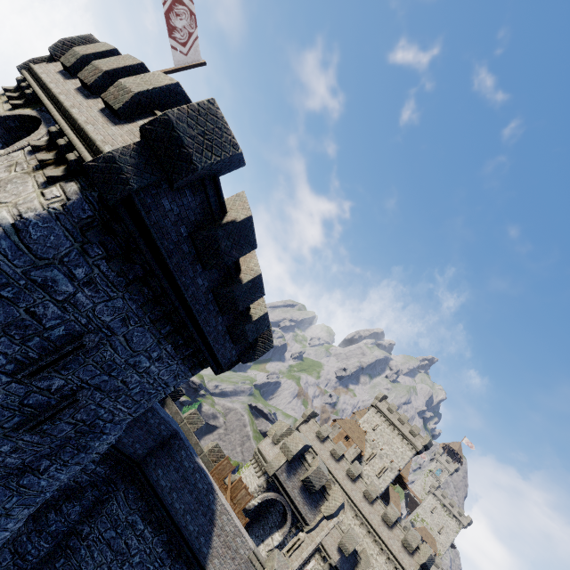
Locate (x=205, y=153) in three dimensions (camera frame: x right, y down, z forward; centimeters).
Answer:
(-180, -296, 643)

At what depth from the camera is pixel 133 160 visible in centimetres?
614

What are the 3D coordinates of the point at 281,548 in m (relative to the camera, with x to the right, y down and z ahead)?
(-0.24, 19.87, 21.52)

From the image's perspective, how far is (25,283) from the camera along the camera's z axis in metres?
6.48

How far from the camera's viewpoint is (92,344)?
28.0ft

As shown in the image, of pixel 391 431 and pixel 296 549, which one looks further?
pixel 391 431

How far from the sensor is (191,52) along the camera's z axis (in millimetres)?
13312

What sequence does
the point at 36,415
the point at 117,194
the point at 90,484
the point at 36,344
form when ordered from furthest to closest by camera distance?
the point at 90,484 → the point at 36,415 → the point at 36,344 → the point at 117,194

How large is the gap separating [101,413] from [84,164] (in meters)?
9.38

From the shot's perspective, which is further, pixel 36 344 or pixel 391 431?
pixel 391 431

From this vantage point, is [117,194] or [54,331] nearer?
[117,194]

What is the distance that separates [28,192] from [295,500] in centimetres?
2541

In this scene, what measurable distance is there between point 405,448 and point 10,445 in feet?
187

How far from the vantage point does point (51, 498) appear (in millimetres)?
14633

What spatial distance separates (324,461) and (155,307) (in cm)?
3947

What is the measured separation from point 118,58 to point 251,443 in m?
81.7

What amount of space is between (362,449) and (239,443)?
129 feet

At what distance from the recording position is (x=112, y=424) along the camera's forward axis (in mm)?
11672

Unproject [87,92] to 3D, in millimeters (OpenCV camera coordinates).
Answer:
(-6089, -5952, 8797)

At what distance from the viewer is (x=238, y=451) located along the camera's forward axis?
73.6m

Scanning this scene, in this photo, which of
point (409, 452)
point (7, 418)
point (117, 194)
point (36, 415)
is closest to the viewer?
point (117, 194)

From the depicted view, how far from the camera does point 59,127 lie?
746 cm

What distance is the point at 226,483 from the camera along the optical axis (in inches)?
855
